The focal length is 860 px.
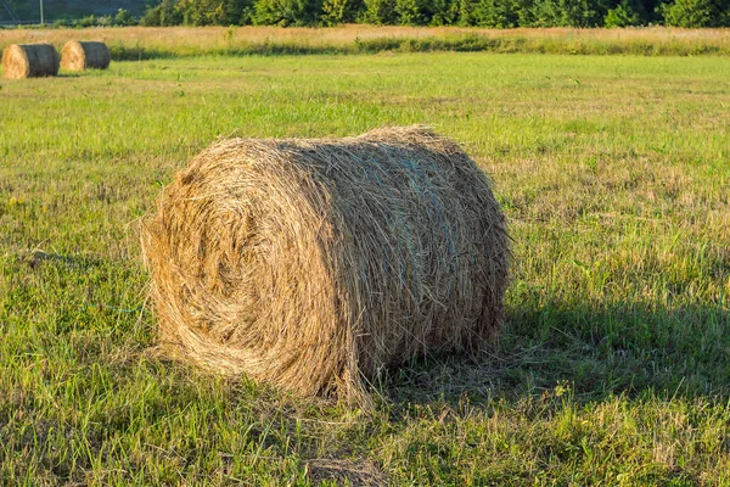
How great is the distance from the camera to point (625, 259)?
673cm

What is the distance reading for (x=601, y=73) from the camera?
28.1 meters

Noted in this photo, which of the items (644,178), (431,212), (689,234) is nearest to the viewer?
(431,212)

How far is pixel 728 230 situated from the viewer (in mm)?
7668

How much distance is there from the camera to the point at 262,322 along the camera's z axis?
180 inches

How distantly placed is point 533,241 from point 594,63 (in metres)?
28.2

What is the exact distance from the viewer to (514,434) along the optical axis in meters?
4.07

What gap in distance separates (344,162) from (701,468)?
2305 mm

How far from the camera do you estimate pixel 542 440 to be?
403cm

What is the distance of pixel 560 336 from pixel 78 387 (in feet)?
9.43

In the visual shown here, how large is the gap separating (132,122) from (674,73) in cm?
2090

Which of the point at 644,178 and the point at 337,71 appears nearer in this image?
the point at 644,178

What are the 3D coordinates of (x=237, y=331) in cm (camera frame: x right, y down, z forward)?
(-70, 49, 475)

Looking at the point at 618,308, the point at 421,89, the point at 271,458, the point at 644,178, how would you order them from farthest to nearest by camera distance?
the point at 421,89 > the point at 644,178 > the point at 618,308 > the point at 271,458

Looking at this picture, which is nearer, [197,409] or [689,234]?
[197,409]

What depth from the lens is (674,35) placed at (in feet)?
138

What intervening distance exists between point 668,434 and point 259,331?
2122 millimetres

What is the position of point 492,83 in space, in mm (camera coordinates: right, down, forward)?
(3450, -4341, 23328)

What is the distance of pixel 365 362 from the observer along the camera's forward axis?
447 cm

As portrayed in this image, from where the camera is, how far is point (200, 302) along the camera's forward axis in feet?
16.3

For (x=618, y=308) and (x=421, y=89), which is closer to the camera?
(x=618, y=308)

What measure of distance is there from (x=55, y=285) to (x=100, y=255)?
899 mm

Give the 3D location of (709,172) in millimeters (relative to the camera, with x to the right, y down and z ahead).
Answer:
(4084, -843, 10180)
